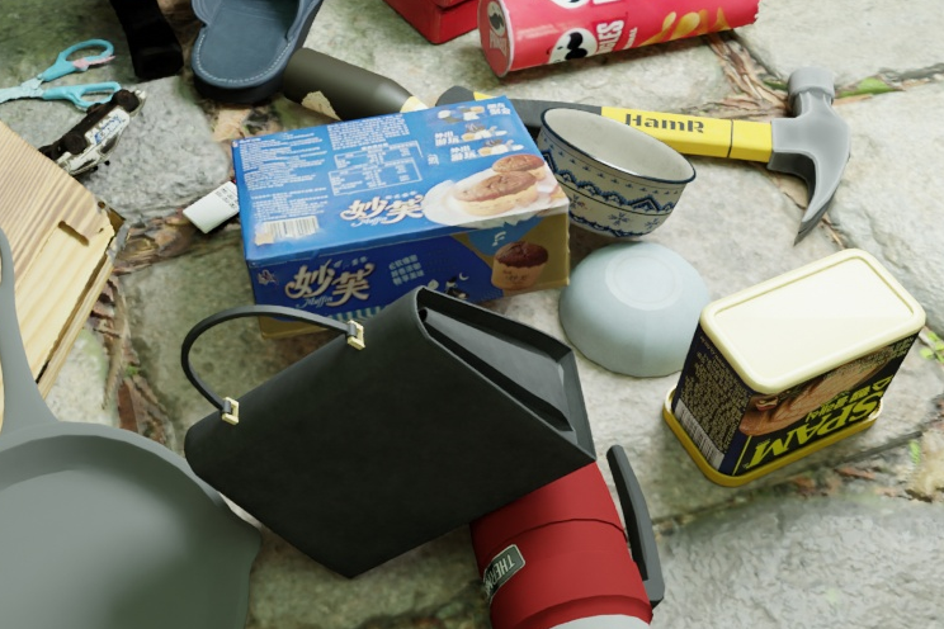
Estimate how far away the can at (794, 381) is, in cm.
72.1
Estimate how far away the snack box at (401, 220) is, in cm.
78.6
